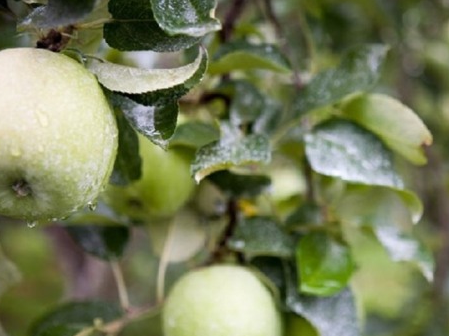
Q: Compute the depth of the spot at pixel x=365, y=77 in camera coordinates.
A: Roughly 52.7 centimeters.
Q: How far from the camera would you say the thin stem @ x=120, y=284 is?
A: Roughly 57.8 centimeters.
Q: How much farther from the camera is the spot at pixel x=340, y=268 than the spot at pixel x=4, y=179?
A: Roughly 11.9 centimeters.
Q: Quick one: the green apple @ x=30, y=134 or the wet leaf @ x=350, y=154, which is farther out from the camera?
A: The wet leaf.
Q: Looking at this photo, what's the depth of the spot at pixel x=338, y=92?
A: Roughly 52.7 centimeters.
